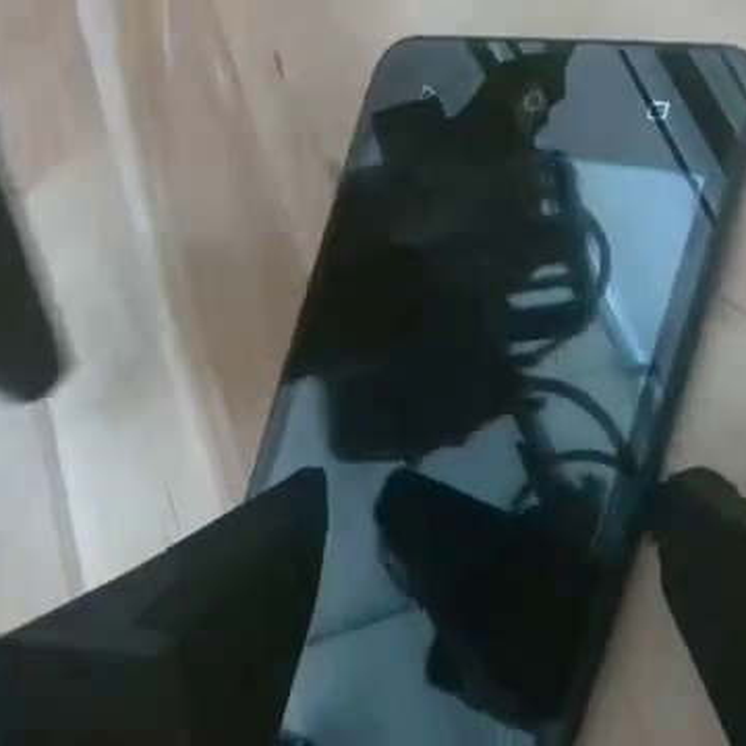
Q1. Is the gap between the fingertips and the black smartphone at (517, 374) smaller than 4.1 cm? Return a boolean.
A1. True

